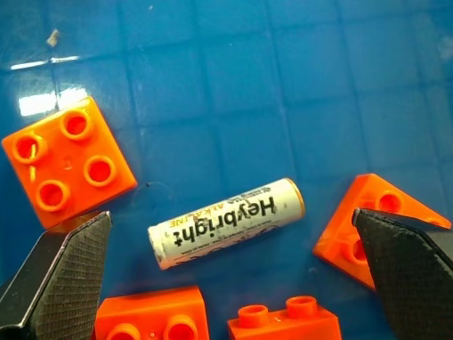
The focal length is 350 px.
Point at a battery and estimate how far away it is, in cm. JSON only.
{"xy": [245, 216], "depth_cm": 11.4}
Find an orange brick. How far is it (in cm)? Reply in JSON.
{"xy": [68, 163], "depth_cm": 11.0}
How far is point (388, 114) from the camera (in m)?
0.13
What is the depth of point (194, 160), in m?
0.13
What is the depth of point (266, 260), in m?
0.12
